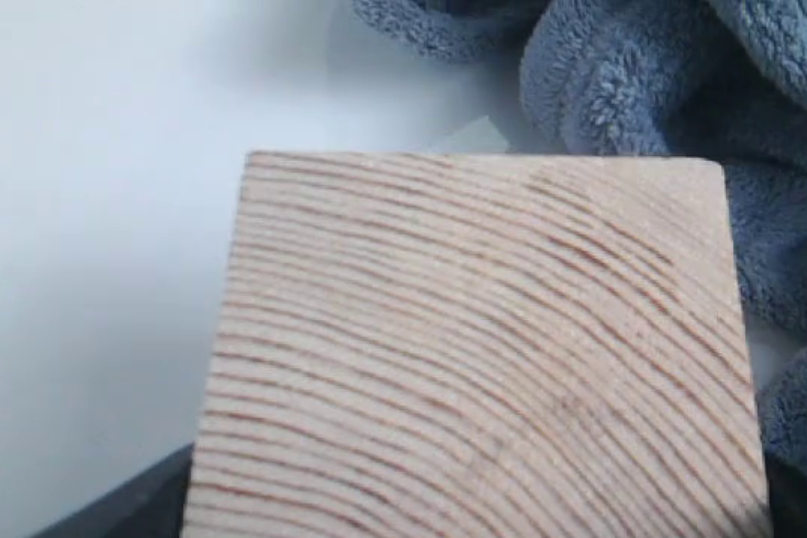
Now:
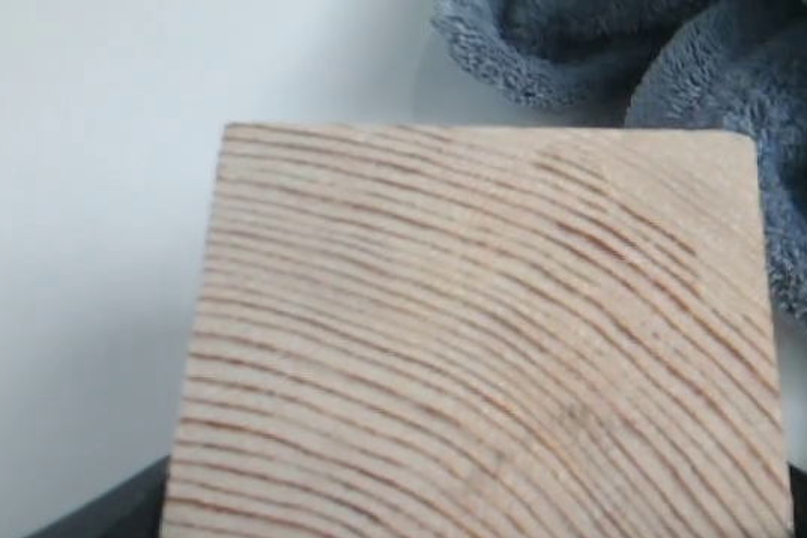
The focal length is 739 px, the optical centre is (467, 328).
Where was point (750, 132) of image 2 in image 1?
[624, 81]
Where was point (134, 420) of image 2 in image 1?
[74, 362]
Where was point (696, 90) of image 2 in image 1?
[578, 42]
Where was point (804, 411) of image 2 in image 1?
hidden
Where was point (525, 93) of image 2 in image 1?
[427, 46]
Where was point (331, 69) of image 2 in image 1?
[245, 24]
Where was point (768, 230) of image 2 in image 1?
hidden
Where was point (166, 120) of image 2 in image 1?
[86, 77]
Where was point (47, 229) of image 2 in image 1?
out of view
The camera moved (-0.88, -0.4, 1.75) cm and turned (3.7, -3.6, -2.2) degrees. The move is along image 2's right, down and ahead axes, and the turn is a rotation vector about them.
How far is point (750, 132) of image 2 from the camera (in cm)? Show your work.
In image 1: (624, 81)
Lens distortion: small
With the camera's turn undone = (624, 81) rotated by (-3.7, 3.6, 2.2) degrees = (678, 137)
Disparity in x = 678 − 750 = -72 px
Pixels from centre = 678 − 467 = 211 px
Depth = (focal length × move right − pixels from centre × move ahead) ÷ disparity = (739 × (-0.88) − 211 × 1.75) ÷ (-72) = (-650.32 − 369.25) ÷ (-72) = -1019.57 ÷ (-72) = 14.2 cm
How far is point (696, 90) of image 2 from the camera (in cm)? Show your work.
In image 1: (578, 42)
Lens distortion: small
With the camera's turn undone = (578, 42) rotated by (-3.7, 3.6, 2.2) degrees = (633, 98)
Disparity in x = 633 − 696 = -63 px
Pixels from centre = 633 − 467 = 166 px
Depth = (focal length × move right − pixels from centre × move ahead) ÷ disparity = (739 × (-0.88) − 166 × 1.75) ÷ (-63) = (-650.32 − 290.5) ÷ (-63) = -940.82 ÷ (-63) = 14.9 cm
